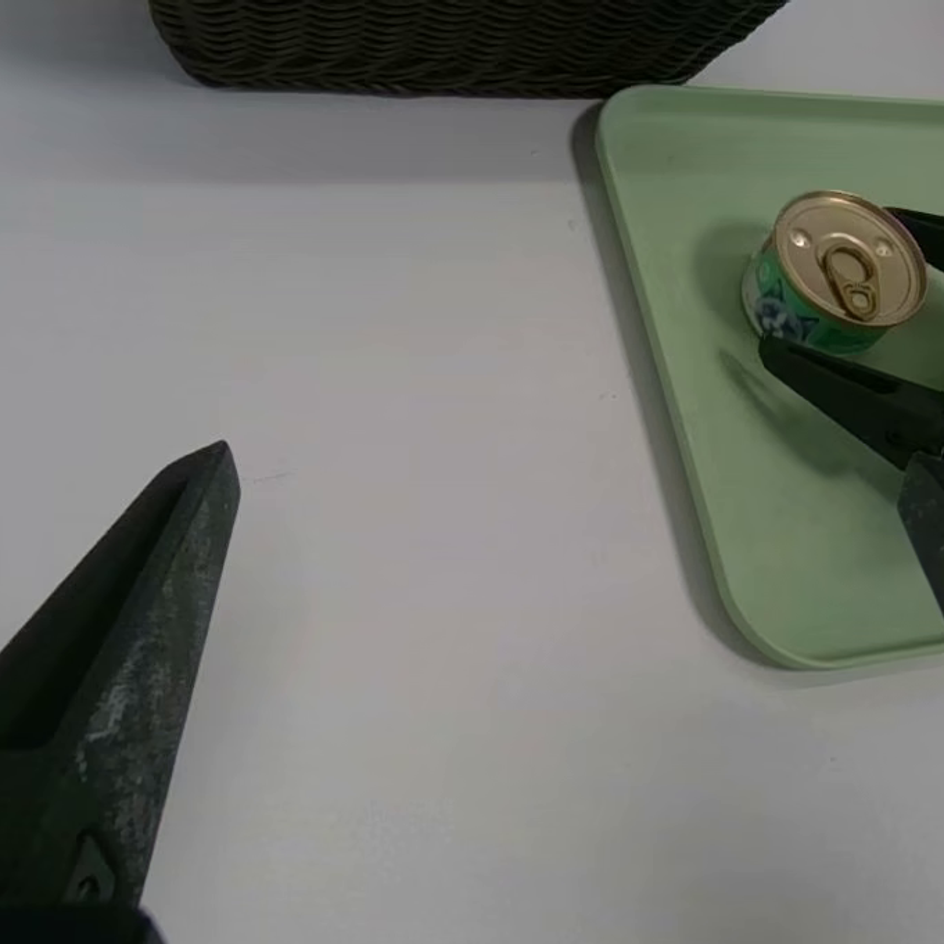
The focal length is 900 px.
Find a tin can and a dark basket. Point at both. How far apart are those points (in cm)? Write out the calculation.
Tin can: at (839, 272), depth: about 34.5 cm
Dark basket: at (370, 46), depth: about 34.6 cm
Gap across the image: about 20.2 cm
Depth gap = 34.6 - 34.5 = 0.1 cm
Distance = sqrt(gap across the image^2 + depth gap^2) = sqrt(20.2^2 + 0.1^2) = 20.2 cm
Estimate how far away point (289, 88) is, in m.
0.37
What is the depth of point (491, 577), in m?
0.30
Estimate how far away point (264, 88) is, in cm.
36.6
